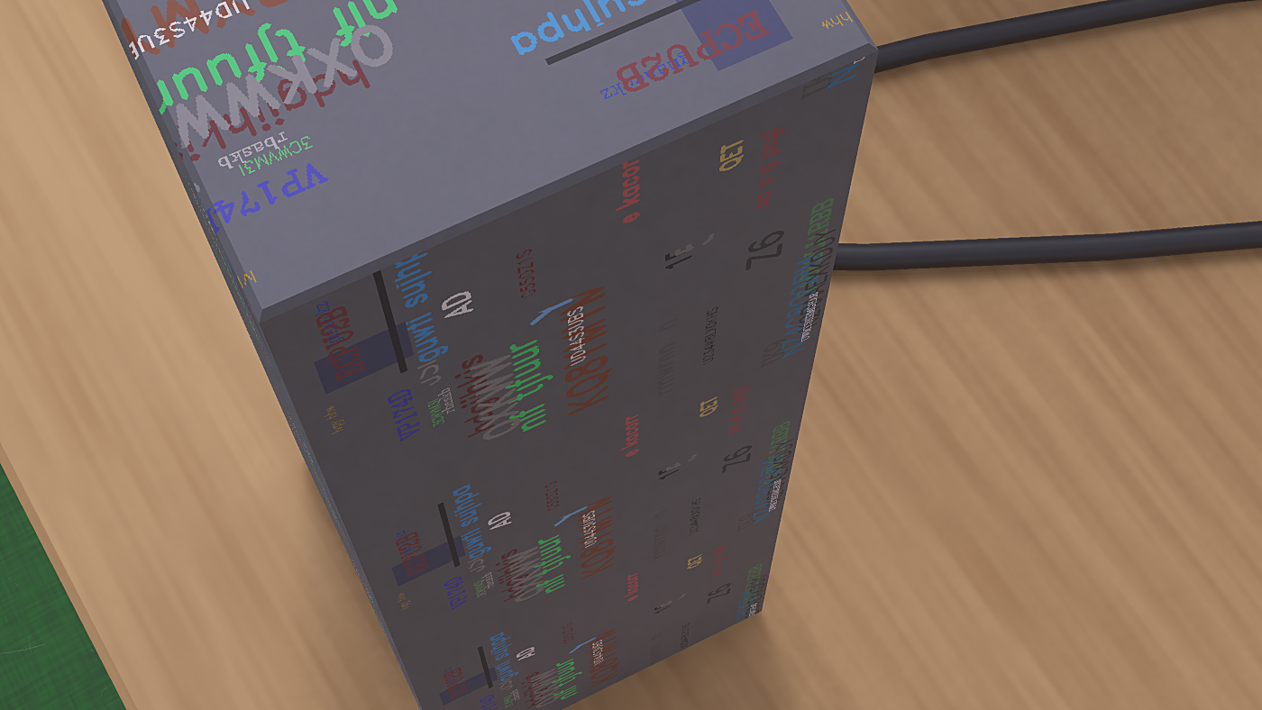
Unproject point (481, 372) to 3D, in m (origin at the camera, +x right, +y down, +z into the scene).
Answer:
(-0.016, 0.002, 0.216)

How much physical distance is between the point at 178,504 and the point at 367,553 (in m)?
0.148

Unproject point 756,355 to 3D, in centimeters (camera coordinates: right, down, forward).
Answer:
(1.6, 0.0, 25.3)

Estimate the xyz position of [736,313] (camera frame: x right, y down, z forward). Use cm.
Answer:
(1.3, -0.5, 23.7)

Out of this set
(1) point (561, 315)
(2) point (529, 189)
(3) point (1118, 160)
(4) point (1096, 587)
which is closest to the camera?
(2) point (529, 189)

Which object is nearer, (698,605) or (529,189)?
(529,189)

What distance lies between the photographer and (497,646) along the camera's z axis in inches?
12.26

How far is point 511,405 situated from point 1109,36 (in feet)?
0.796

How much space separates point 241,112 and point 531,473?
0.249 ft

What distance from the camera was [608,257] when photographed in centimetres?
20.6

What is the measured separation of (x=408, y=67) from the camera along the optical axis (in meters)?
0.193

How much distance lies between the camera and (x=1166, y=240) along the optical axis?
40.1 centimetres

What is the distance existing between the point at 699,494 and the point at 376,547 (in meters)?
0.061

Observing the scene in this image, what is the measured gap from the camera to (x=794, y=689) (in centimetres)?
37.0

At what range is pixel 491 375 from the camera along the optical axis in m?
0.218

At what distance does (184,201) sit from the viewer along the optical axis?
1.351ft

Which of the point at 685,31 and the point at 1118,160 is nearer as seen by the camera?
the point at 685,31

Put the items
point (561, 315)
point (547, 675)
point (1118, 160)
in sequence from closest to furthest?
point (561, 315), point (547, 675), point (1118, 160)

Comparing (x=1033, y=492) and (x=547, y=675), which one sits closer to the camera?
(x=547, y=675)

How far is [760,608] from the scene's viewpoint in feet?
1.224

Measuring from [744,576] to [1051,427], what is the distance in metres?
0.081

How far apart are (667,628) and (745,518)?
45 mm

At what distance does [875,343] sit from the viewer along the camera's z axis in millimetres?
398
